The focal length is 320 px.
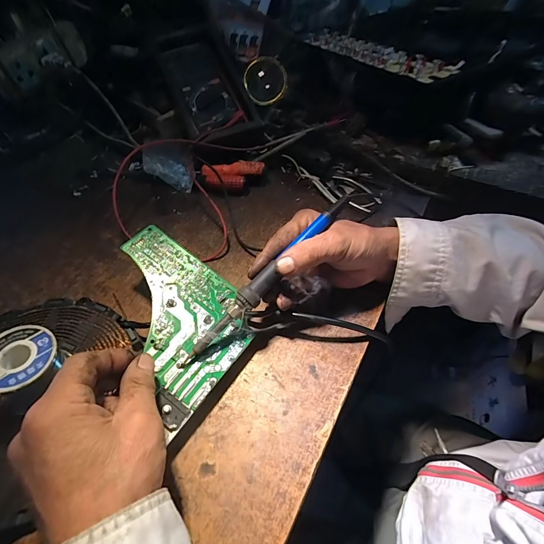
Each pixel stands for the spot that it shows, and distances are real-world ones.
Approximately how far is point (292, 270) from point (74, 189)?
1.220 feet

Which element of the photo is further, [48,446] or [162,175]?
[162,175]

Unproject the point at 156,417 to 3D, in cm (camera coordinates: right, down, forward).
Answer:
(-7.5, 9.4, 20.5)

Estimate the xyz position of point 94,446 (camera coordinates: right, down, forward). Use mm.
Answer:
(-100, 98, 179)

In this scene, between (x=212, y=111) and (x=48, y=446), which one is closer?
(x=48, y=446)

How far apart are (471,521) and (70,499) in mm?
404

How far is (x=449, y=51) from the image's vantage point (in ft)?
1.764

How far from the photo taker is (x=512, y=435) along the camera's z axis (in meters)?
0.815

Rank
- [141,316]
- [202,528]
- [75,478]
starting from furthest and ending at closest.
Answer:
1. [141,316]
2. [202,528]
3. [75,478]

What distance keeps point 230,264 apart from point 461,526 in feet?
1.287

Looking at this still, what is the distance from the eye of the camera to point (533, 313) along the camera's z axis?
344 millimetres

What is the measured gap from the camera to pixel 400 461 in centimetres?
50.2

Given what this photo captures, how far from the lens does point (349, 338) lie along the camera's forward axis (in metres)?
0.326

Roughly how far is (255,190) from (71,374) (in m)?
0.343

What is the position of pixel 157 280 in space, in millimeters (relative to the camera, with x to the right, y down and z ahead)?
(-112, 9, 311)

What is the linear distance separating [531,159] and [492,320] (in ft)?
0.886

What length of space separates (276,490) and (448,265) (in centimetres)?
26.3

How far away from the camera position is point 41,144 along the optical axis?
520 millimetres

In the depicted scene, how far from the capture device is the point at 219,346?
293 millimetres

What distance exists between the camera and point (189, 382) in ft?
0.893

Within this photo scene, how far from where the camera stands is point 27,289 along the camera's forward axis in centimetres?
35.5

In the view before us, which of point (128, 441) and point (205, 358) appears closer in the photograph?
point (128, 441)

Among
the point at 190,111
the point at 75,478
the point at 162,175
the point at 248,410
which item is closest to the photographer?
the point at 75,478
